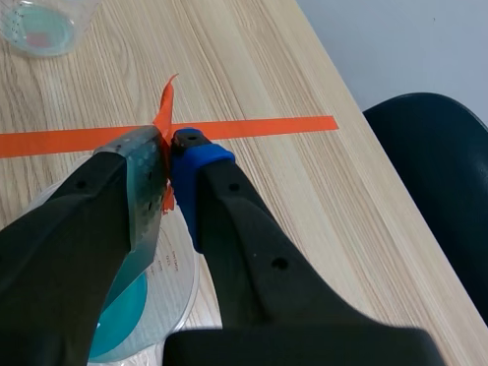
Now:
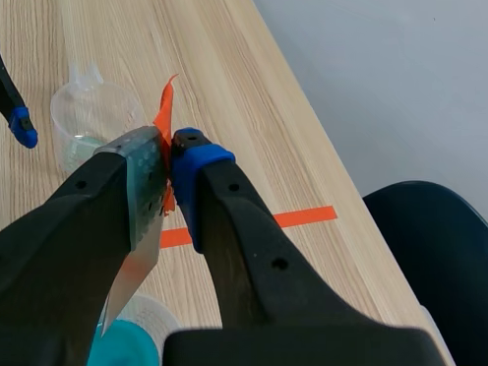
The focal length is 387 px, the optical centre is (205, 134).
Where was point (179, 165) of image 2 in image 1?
on the gripper
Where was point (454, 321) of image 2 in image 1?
[458, 239]
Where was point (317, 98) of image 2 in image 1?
hidden
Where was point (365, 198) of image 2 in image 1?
[366, 112]
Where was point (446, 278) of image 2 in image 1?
[451, 195]
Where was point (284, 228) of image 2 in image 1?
[284, 135]
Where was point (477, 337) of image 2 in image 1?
[483, 255]
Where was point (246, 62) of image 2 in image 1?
out of view
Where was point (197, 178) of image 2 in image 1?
on the gripper
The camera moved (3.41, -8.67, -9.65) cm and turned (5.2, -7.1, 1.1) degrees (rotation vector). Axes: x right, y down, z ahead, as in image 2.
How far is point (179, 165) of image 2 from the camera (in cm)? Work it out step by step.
In image 1: it moves with the camera, so can't triangulate
Depth ≈ 11.5 cm
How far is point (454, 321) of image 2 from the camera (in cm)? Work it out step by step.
In image 1: (458, 239)
Lens distortion: small
With the camera's turn undone = (458, 239) rotated by (-5.2, 7.1, -1.1) degrees = (545, 284)
Parallax in x = 545 - 454 = 91 px
Pixels from centre = 545 - 205 = 340 px
Depth = (focal length * move right - pixels from centre * move ahead) / parallax = (387 * 3.41 - 340 * (-9.65)) / 91 = (1319.67 - (-3281)) / 91 = 4600.67 / 91 = 50.6 cm
